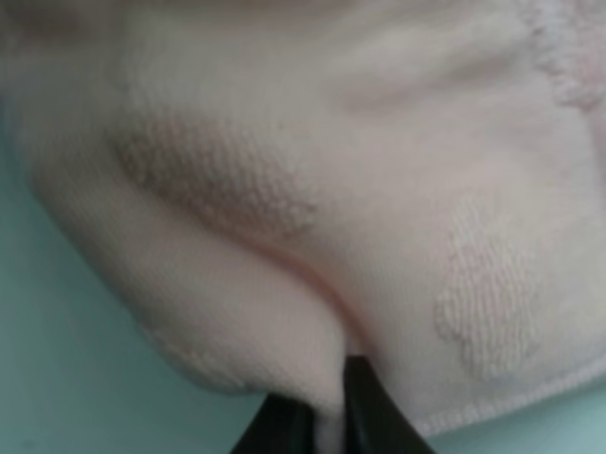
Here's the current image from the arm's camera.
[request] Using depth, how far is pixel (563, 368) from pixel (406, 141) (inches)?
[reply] Just about 2.5 inches.
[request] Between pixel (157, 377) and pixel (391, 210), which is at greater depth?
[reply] My answer is pixel (157, 377).
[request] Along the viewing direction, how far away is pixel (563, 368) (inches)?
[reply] 5.1 inches.
